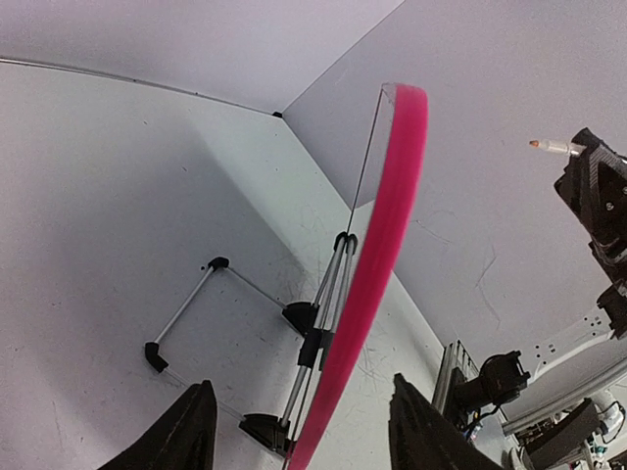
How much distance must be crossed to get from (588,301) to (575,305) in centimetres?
3.4

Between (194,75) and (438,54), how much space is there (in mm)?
552

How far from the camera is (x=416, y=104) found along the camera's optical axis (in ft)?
0.176

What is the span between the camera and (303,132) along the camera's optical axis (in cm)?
86.3

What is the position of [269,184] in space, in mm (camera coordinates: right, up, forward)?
(-61, 77, 572)

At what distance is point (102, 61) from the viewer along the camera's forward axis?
404 millimetres

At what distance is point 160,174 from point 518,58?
770 mm

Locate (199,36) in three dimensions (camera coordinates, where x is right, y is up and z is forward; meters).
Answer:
(-0.182, 0.331, 0.489)

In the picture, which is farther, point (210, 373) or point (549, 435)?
point (549, 435)

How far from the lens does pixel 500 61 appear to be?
609 millimetres

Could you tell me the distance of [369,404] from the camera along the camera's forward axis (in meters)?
0.399

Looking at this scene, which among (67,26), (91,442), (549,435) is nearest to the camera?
(91,442)

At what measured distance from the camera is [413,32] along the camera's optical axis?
2.276 ft

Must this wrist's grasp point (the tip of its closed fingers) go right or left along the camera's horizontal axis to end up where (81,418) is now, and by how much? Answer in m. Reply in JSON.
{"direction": "left", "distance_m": 0.152}

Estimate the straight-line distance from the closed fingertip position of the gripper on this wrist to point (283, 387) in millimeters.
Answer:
254

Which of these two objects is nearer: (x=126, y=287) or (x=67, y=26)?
(x=126, y=287)

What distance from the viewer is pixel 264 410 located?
0.284 m

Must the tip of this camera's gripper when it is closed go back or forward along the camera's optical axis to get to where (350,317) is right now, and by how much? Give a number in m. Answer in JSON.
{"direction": "back", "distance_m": 0.033}

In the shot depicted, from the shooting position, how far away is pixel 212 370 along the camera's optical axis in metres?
0.274

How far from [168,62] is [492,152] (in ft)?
2.242

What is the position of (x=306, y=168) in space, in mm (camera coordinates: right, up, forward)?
(2, 134, 736)

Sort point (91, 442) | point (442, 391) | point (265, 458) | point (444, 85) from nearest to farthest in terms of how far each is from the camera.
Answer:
point (91, 442) → point (265, 458) → point (442, 391) → point (444, 85)

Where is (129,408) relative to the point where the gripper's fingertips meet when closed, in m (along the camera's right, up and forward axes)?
(-0.129, -0.080, 0.104)

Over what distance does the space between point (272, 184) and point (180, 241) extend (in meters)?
0.265

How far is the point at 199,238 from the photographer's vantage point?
36.8cm

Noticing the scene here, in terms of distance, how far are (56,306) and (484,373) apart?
64.5 cm

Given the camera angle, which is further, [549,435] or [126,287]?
[549,435]
